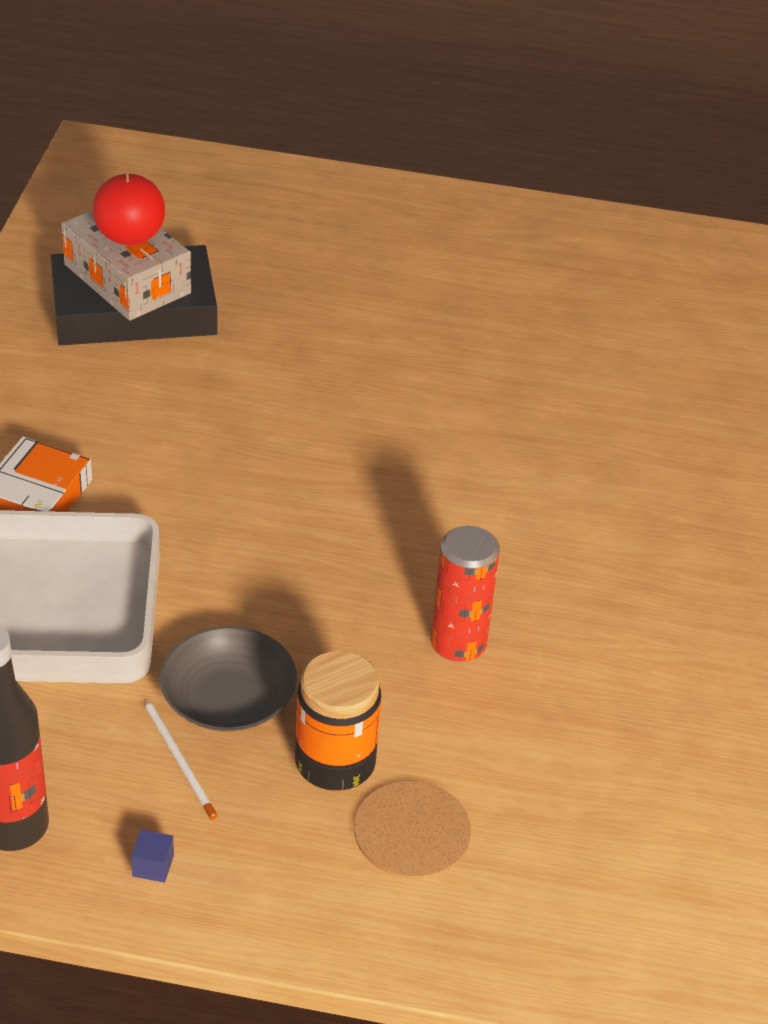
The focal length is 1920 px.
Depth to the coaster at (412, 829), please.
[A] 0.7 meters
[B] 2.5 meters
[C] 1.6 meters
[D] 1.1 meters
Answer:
[C]
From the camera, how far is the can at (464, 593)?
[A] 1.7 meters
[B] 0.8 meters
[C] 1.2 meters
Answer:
[A]
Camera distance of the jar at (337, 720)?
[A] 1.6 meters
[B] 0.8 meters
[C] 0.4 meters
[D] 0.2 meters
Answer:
[A]
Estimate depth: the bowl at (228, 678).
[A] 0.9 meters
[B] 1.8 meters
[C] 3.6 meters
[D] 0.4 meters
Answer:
[B]
